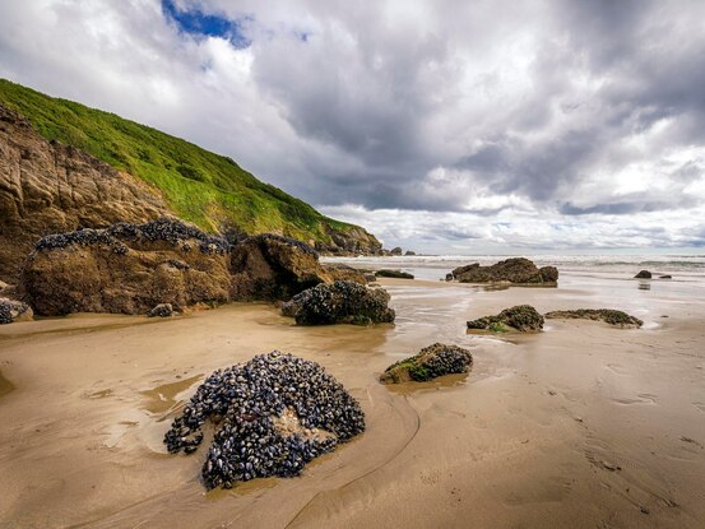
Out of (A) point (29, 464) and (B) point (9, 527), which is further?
(A) point (29, 464)

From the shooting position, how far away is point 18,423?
3.47 m

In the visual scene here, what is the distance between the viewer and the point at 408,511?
92.9 inches

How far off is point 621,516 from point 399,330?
598cm

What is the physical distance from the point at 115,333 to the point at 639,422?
8213mm

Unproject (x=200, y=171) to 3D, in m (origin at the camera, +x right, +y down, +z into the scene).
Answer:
(-32.73, -20.12, 80.80)

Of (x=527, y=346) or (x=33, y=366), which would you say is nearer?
(x=33, y=366)

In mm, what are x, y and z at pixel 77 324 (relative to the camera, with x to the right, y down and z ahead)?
(-5790, 1266, 7961)

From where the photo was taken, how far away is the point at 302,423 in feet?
10.3

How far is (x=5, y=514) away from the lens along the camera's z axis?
2327mm

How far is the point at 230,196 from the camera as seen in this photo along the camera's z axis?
215ft

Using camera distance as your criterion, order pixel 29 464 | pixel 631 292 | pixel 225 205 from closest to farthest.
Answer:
pixel 29 464 → pixel 631 292 → pixel 225 205

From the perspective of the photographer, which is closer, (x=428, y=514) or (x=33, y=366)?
(x=428, y=514)

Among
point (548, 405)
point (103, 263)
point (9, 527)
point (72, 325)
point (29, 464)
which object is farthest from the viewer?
point (103, 263)

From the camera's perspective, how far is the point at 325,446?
3049mm

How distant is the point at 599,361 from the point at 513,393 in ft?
7.37

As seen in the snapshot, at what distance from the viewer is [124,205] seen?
1574 cm

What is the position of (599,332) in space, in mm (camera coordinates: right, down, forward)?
(5275, 1443, 7631)

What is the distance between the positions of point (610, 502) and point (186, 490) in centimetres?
286

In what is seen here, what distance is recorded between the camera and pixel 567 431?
3.33 m

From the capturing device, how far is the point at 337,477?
8.91 feet

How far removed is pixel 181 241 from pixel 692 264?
4742 cm

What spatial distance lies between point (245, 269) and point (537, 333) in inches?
349
